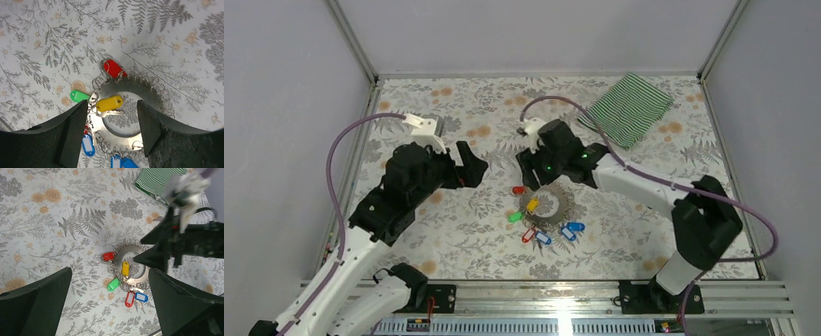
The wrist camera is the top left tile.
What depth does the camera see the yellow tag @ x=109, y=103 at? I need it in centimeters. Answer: Roughly 24.4 cm from the viewpoint.
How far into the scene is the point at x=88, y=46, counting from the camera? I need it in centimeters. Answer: Approximately 25.1 cm.
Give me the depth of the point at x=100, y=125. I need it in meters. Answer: Roughly 0.263 m.
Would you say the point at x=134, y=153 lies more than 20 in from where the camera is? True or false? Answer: false
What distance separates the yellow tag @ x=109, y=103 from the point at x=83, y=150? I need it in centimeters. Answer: Approximately 11.8 cm.
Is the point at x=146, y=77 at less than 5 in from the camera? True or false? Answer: false
